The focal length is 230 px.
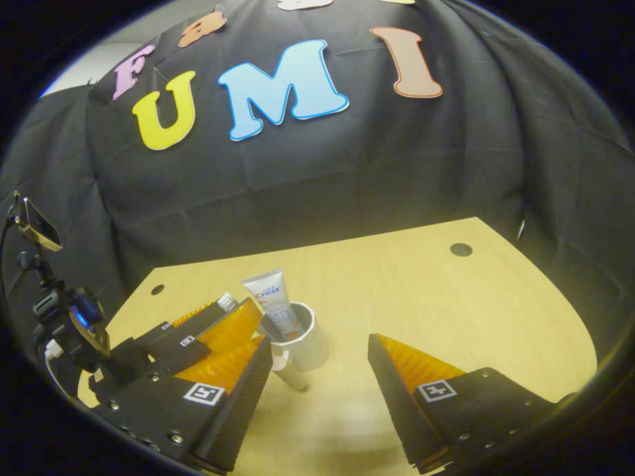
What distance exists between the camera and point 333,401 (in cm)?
20.6

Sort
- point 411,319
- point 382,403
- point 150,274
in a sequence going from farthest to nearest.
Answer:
point 150,274, point 411,319, point 382,403

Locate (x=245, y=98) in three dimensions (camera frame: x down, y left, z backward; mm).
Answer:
(-441, 203, -479)

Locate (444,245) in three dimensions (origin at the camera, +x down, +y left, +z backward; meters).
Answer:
(0.018, -0.290, -0.446)

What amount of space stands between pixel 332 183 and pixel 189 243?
553mm

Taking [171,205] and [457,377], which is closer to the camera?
[457,377]

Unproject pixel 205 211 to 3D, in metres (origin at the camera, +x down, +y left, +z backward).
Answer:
(-0.098, 0.361, -0.645)

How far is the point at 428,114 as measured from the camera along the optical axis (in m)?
0.445

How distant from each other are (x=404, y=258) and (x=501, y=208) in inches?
17.49

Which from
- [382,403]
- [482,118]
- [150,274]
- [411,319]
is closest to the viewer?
[382,403]

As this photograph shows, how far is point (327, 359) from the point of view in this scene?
272mm

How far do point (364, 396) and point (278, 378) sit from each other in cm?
12.4

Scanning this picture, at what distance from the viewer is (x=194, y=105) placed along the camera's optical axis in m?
0.491

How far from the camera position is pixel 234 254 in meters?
0.707

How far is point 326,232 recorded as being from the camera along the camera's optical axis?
636 millimetres

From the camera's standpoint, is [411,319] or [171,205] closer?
[411,319]

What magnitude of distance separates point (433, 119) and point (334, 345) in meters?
0.627

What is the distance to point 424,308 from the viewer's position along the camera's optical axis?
31.2 centimetres

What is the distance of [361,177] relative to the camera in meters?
0.552

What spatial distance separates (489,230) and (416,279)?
0.287 m

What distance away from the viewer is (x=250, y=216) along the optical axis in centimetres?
63.7

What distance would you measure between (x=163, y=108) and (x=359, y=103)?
651mm

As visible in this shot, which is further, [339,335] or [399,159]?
[399,159]
